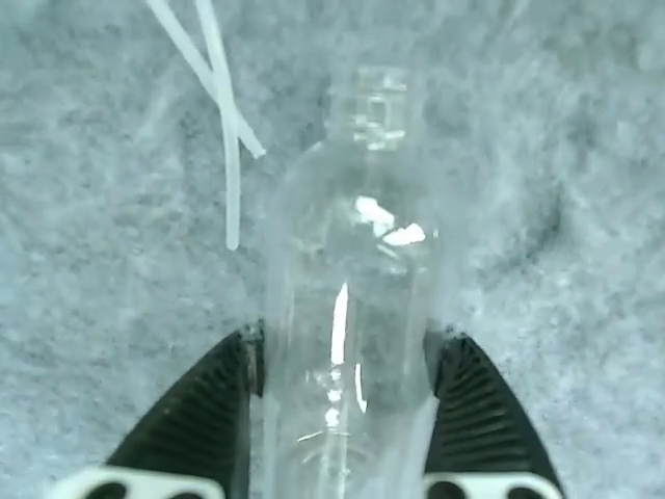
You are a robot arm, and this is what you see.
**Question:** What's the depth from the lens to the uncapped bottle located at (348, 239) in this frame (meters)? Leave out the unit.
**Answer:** 0.113

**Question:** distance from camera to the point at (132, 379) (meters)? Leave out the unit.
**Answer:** 0.141

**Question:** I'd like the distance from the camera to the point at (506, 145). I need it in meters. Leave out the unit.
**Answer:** 0.109

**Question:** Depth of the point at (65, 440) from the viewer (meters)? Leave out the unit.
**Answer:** 0.153

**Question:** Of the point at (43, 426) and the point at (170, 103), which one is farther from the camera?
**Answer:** point at (43, 426)

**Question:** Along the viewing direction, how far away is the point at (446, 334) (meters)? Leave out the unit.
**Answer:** 0.126

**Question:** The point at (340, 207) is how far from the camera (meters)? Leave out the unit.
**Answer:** 0.110

